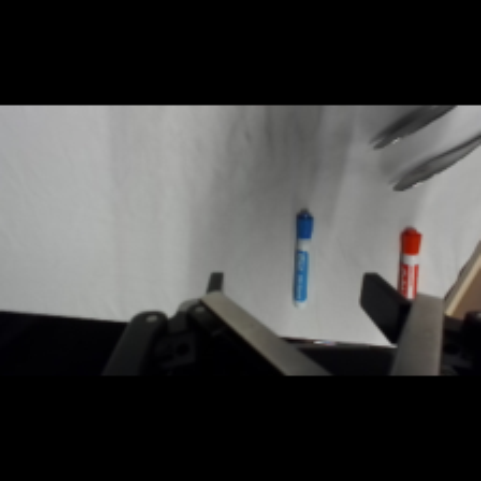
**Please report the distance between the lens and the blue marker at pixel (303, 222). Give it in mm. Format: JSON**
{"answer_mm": 302}

